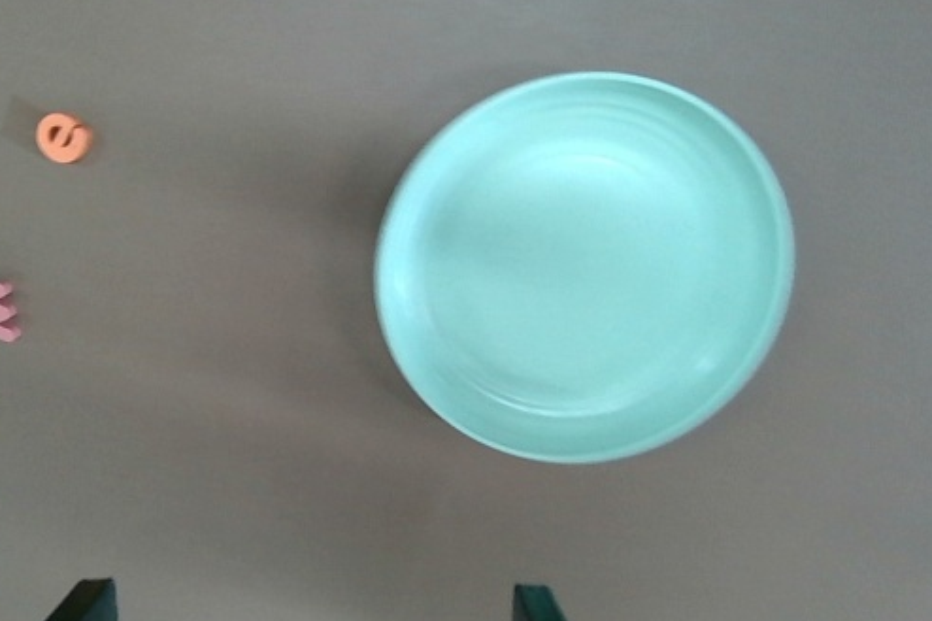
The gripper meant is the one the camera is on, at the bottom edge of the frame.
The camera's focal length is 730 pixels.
Compute the lateral displacement of the blue plate at 583,250 from the center of the fingertips. Answer: right: 124 mm
How much further along its pointing direction must the tool tip go to reach the level of the blue plate at 583,250? Answer: 222 mm
